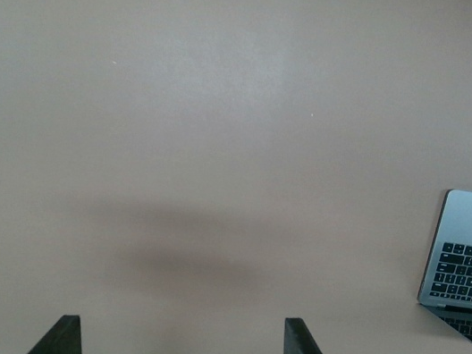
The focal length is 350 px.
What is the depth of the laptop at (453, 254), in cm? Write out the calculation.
Actual size ≈ 23.1 cm
Edge pixels: (453, 189), (453, 327)
Size in pixels = 327 − 189 = 138 px
Distance = focal length × actual size / size in pixels = 350 × 23.1 / 138 = 58.6 cm
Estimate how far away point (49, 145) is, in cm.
57.5
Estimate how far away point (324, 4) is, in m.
0.53
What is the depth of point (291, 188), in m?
0.58
